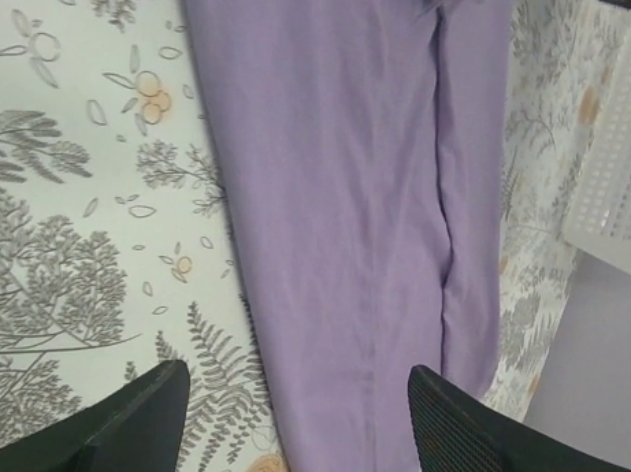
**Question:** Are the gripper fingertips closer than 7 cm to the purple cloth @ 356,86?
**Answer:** no

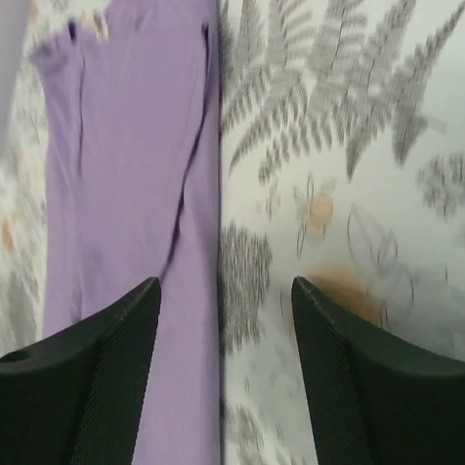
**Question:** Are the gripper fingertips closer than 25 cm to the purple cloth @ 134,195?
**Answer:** yes

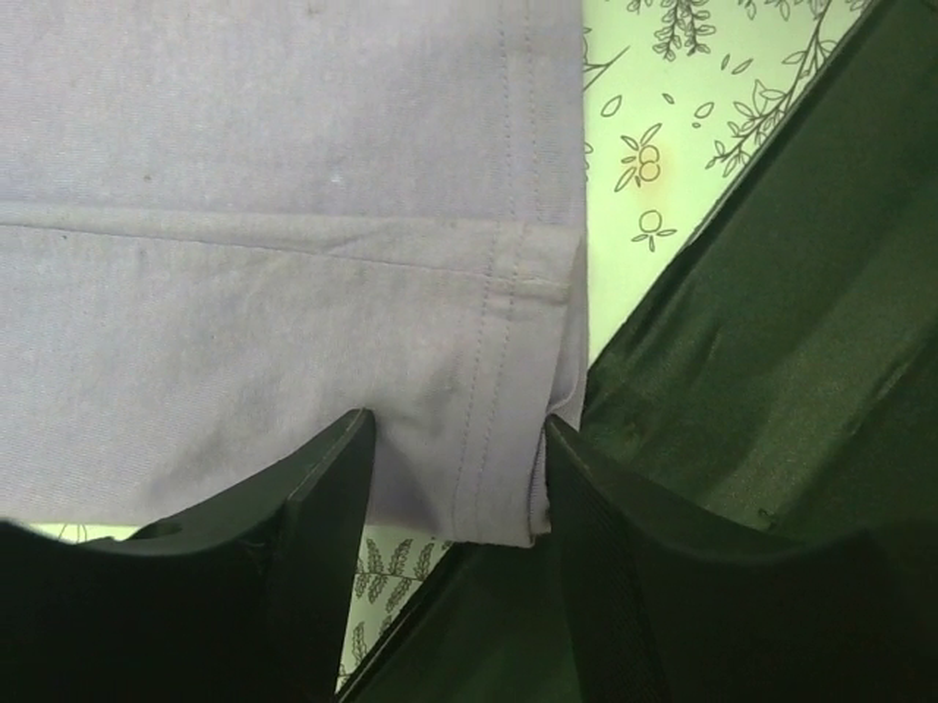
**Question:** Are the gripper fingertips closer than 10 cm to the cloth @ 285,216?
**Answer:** yes

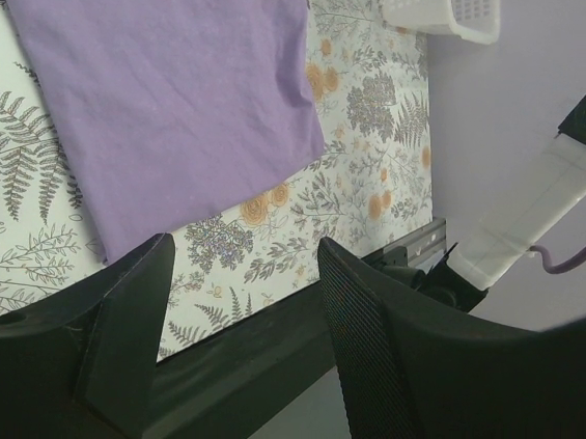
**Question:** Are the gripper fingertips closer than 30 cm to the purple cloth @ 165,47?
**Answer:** yes

